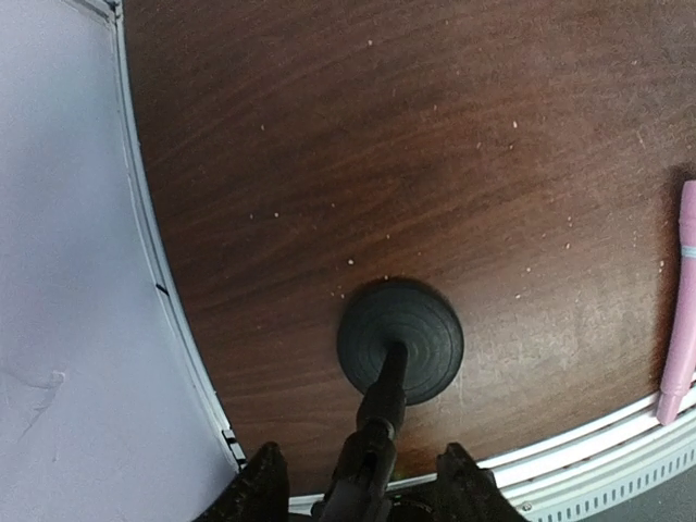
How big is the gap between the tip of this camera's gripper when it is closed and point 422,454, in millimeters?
266

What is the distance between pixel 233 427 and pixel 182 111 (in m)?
0.348

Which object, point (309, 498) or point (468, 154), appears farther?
point (309, 498)

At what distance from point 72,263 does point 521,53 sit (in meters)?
0.471

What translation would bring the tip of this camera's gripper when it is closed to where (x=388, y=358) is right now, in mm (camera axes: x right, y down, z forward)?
(22, 11, 174)

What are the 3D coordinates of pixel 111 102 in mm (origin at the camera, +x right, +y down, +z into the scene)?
(-326, -223, 373)

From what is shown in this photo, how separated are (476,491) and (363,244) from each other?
0.259 m

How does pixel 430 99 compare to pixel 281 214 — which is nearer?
pixel 430 99

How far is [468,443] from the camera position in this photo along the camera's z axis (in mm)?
311

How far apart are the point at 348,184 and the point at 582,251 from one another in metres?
0.215

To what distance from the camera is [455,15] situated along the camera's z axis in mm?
280

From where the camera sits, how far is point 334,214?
12.51 inches

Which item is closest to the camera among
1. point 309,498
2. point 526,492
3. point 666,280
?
point 666,280

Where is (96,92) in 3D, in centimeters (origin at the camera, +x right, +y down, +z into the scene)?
(-34.3, -23.4, 35.6)

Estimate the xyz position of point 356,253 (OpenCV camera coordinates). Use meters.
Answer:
(-0.001, -0.015, 0.317)

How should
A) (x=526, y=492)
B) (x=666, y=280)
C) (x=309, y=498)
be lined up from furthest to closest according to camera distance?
(x=309, y=498) > (x=526, y=492) > (x=666, y=280)

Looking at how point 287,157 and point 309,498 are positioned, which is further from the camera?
point 309,498

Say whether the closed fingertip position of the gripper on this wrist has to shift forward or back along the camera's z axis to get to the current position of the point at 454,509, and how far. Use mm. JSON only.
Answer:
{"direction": "back", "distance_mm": 25}

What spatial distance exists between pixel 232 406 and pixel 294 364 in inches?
3.65

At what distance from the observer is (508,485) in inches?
12.10

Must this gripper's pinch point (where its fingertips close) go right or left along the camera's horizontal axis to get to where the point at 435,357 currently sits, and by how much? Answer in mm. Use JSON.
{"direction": "right", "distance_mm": 63}

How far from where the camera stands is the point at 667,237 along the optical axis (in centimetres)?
25.9

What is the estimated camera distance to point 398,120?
0.985 feet

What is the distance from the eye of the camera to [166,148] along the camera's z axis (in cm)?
34.7

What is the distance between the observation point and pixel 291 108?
0.317 meters

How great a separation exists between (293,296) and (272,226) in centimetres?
6.7

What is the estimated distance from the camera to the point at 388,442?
0.140m
